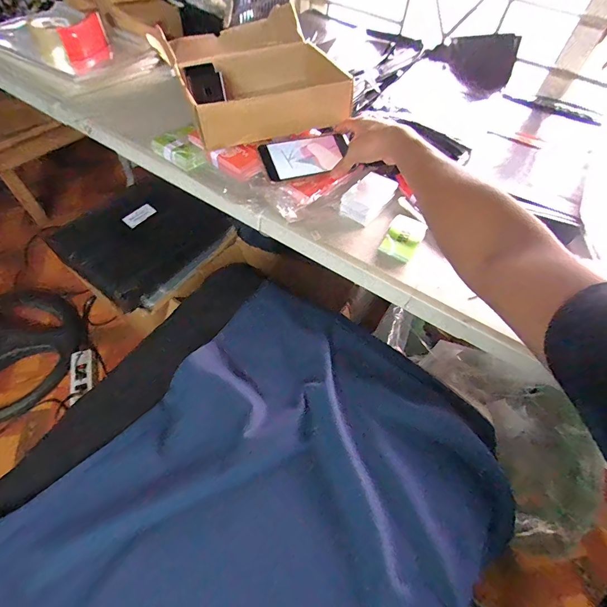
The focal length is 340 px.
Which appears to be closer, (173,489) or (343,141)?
(173,489)

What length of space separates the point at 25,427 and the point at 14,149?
42.17 inches

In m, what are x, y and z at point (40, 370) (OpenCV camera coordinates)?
(-0.852, 0.218, 1.094)

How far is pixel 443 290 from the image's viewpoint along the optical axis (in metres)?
0.46

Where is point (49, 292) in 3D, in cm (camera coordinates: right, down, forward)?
(-93.3, -4.0, 124.4)

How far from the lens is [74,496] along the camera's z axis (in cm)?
36.7

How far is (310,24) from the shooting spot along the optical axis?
90.6 cm

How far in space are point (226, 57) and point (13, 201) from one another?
128.6 cm

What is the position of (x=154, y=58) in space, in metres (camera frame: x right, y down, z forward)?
(-0.369, -0.606, 0.835)

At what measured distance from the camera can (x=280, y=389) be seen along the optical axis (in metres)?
0.44

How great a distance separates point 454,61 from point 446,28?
82mm

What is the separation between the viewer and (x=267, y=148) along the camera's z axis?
0.56 metres

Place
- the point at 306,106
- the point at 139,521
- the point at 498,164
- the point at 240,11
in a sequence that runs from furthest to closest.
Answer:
the point at 240,11 > the point at 498,164 > the point at 306,106 > the point at 139,521

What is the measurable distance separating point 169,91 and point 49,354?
93.2 centimetres

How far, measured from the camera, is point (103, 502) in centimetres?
36.8

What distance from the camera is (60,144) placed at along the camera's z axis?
1.44 metres

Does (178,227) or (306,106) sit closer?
(306,106)

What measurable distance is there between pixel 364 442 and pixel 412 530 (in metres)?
0.10

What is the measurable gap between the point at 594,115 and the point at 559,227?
44.2cm

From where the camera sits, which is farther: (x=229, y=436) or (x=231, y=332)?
(x=231, y=332)

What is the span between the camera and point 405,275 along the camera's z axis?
19.31 inches

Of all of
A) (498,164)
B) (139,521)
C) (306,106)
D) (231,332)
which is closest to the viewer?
(139,521)

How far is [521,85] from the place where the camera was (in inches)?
33.19
